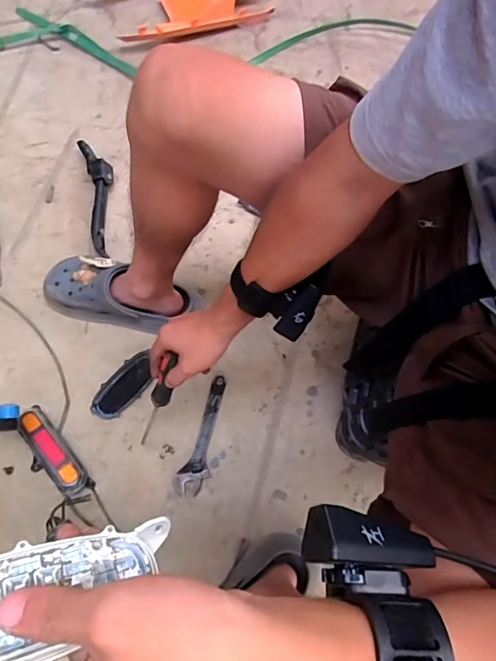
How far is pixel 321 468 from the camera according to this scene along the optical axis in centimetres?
71.1

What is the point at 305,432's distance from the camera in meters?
0.73

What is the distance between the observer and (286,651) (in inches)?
7.43

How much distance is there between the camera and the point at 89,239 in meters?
0.88

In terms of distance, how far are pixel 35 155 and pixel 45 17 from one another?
410 mm

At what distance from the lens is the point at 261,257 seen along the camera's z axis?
43.7cm

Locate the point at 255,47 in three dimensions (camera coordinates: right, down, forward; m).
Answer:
(0.017, -0.658, 1.057)

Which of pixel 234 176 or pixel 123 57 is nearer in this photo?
pixel 234 176

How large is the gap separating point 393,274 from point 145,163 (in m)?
0.28

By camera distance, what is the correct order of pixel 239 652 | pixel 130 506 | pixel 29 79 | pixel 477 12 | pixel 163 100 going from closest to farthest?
pixel 239 652, pixel 477 12, pixel 163 100, pixel 130 506, pixel 29 79

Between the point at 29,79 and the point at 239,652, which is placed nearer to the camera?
the point at 239,652

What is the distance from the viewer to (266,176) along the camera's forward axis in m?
0.43

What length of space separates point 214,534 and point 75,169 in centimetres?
74.5

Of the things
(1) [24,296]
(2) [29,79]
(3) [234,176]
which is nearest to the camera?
(3) [234,176]

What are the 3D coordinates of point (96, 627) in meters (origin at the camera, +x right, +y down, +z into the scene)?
(-0.060, 0.118, 0.181)

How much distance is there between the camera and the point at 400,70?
291 mm

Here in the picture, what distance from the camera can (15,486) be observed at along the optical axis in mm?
705

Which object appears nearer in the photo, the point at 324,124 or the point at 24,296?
the point at 324,124

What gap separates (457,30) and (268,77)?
205mm

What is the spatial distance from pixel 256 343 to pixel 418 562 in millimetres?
539

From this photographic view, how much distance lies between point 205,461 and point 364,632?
526 mm

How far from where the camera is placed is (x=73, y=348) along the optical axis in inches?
31.15

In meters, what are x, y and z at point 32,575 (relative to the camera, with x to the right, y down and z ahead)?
(-0.107, 0.121, 0.225)
